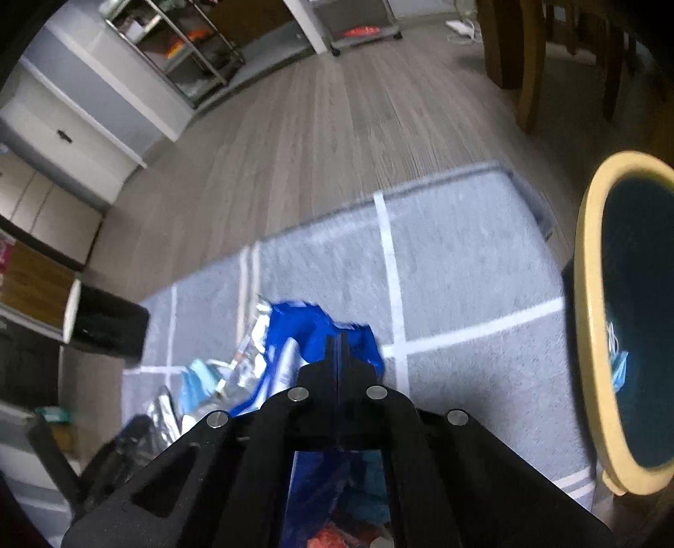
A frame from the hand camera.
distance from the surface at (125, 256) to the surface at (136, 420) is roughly 47.4 inches
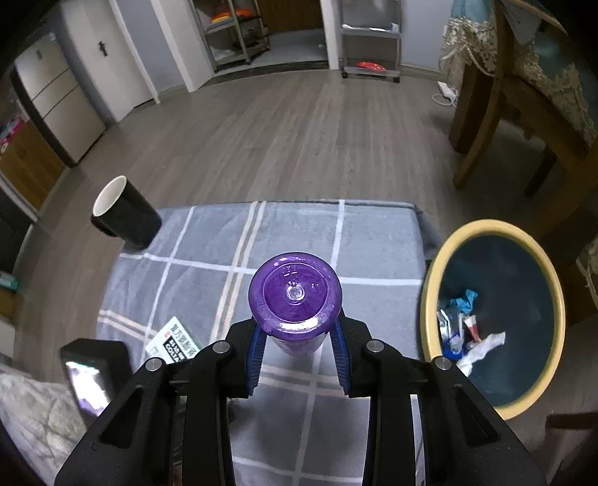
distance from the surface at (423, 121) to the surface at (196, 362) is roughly 42.0 inches
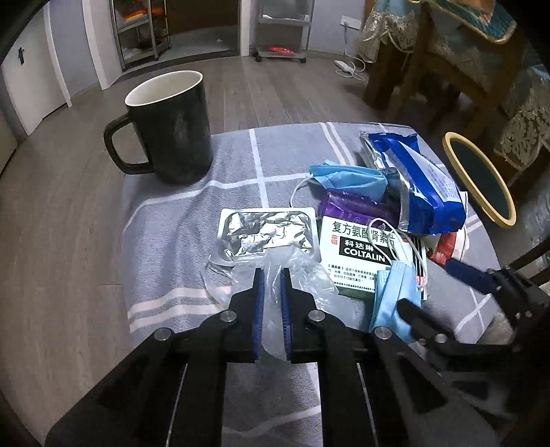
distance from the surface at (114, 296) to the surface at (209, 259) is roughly 14.6 inches
